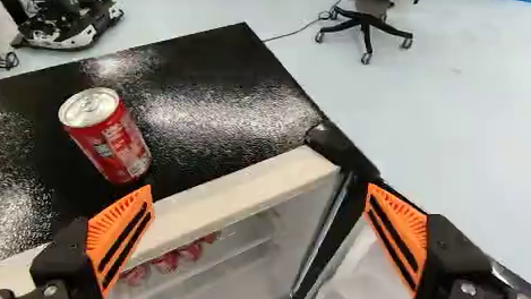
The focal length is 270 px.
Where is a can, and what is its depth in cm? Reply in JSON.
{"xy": [118, 146], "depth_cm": 27.7}
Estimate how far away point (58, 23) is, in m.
1.871
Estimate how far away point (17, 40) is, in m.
1.982
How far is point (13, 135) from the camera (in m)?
0.377
